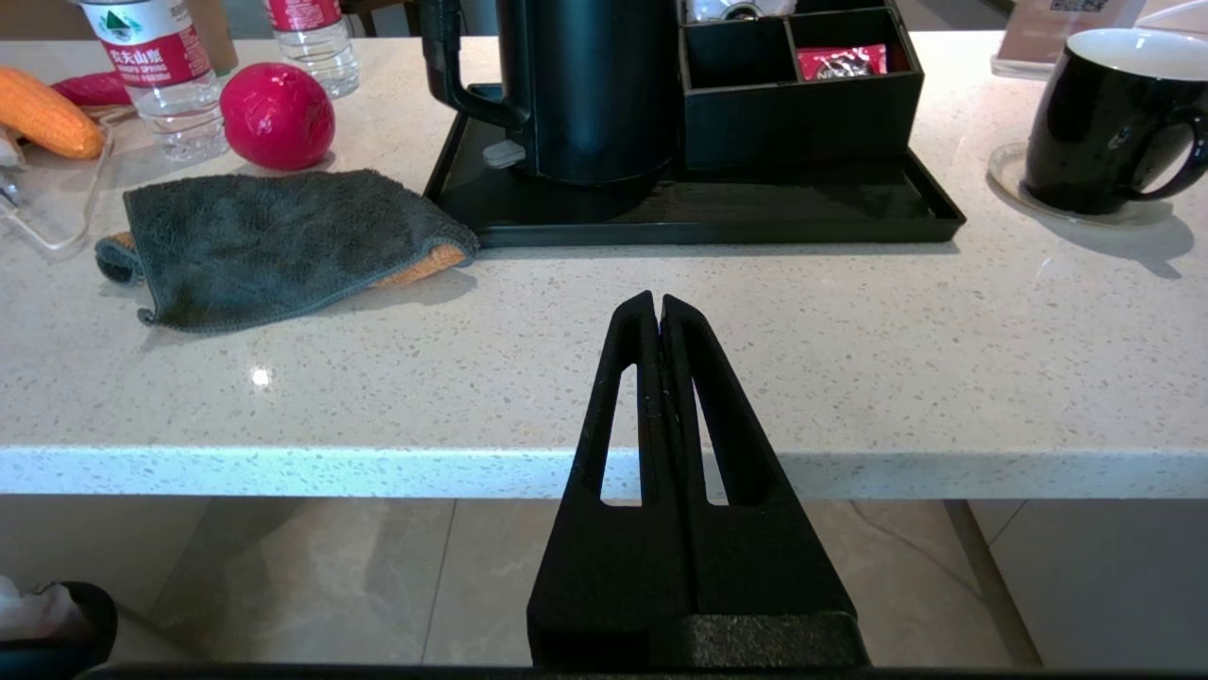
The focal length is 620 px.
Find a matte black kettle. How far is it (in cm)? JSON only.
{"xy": [585, 111], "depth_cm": 42.7}
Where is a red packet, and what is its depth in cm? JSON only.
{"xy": [828, 62], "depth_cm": 47.9}
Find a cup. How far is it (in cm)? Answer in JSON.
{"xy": [1121, 116], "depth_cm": 37.5}
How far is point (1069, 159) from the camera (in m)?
0.406
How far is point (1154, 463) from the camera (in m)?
0.290
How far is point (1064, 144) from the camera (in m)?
0.404
